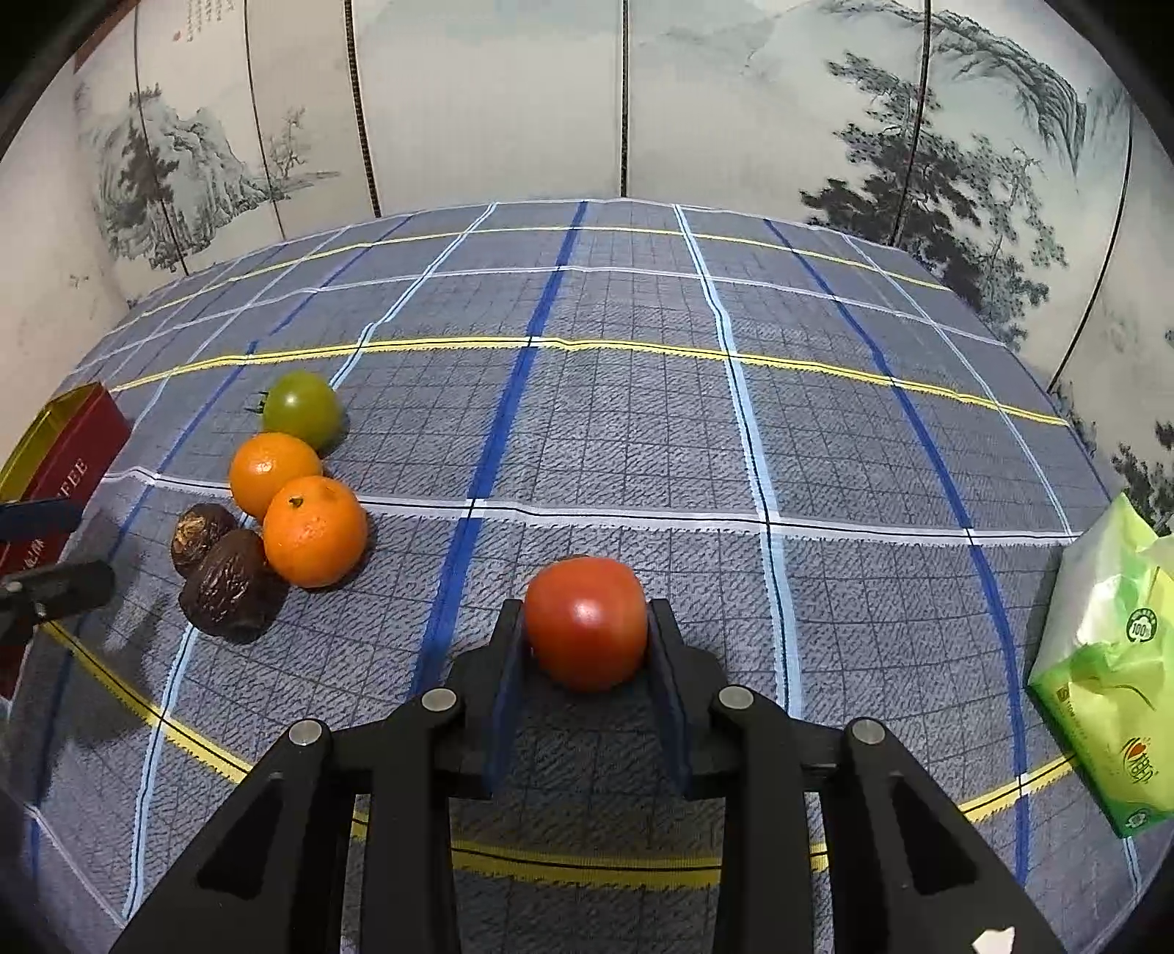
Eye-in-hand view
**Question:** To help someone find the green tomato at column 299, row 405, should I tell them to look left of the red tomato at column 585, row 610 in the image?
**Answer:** Yes.

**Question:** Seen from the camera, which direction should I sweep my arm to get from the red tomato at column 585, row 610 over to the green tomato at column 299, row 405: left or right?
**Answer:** Left.

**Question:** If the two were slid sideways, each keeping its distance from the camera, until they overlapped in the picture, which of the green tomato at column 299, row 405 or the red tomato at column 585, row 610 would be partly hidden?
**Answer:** The green tomato.

